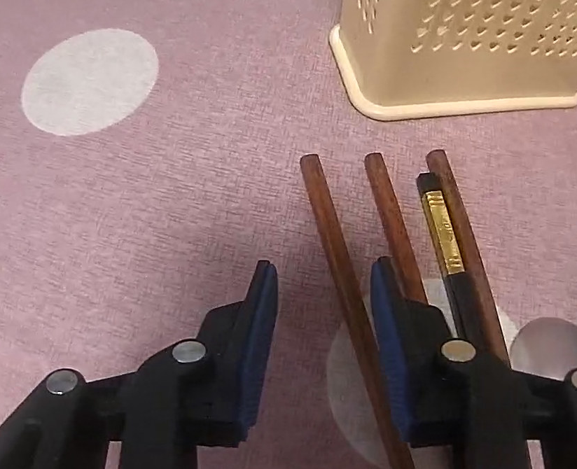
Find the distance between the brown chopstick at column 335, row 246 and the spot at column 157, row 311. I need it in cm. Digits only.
6.3
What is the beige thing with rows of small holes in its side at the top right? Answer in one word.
Basket
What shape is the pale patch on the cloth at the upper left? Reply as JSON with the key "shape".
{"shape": "round"}
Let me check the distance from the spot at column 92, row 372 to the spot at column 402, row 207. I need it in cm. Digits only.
12.2
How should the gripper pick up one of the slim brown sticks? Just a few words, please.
Pinch it gently across its width
